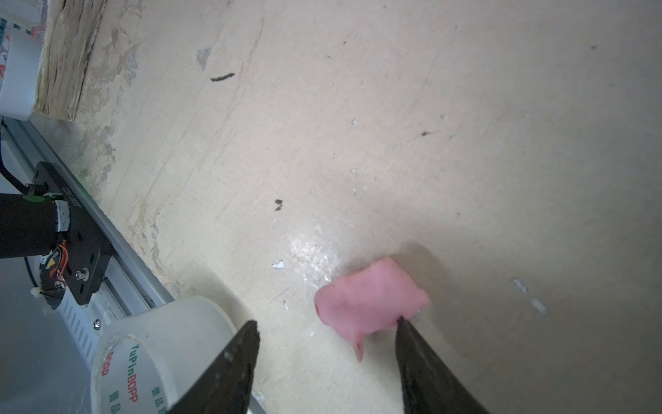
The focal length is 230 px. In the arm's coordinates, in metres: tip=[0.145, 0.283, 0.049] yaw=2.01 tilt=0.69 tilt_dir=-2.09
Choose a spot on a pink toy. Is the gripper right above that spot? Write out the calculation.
Pink toy: at (362, 305)
Going straight down, the gripper lands at: (335, 326)
Gap right in the picture ≈ 0.011 m
Gap up in the picture ≈ 0.010 m
Picture right, in the arm's axes = (cos(yaw), sin(yaw)) = (cos(2.01), sin(2.01)) = (-0.425, 0.905)
Picture up, in the arm's axes = (-sin(yaw), cos(yaw)) = (-0.905, -0.425)
Move = gap right × picture right + gap up × picture up = 0.011 × (-0.425, 0.905) + 0.010 × (-0.905, -0.425) = (-0.014, 0.006) m
New position = tip + move = (0.145, 0.283) + (-0.014, 0.006) = (0.131, 0.289) m
Length of the move = √((-0.014)² + 0.006²) = 0.015 m
Lined up (within 0.02 m)? 0.015 < 0.02, so yes
